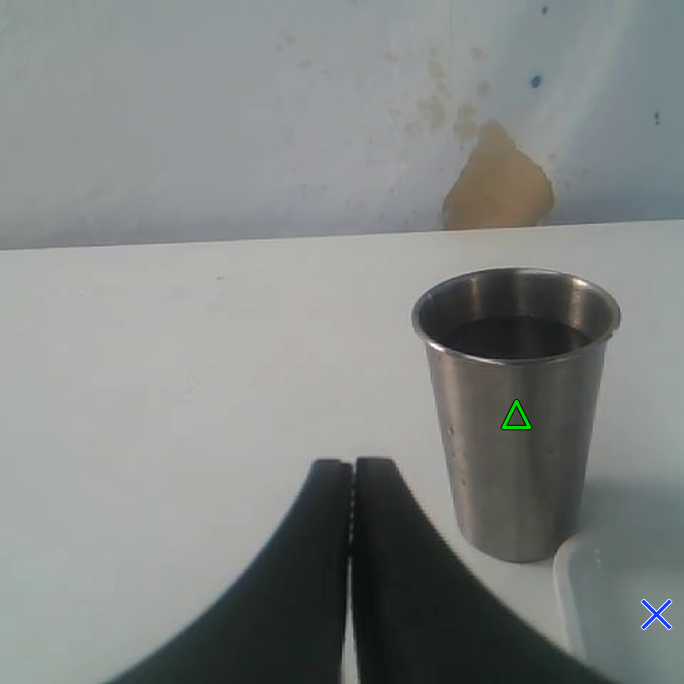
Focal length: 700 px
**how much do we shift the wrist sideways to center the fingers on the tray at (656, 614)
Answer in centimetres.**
13.7 right

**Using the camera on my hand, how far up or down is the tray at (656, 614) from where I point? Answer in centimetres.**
16.3 down

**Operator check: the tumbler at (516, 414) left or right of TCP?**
right

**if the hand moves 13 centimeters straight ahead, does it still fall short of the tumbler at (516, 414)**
yes

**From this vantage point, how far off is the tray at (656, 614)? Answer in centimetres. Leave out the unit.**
31.2

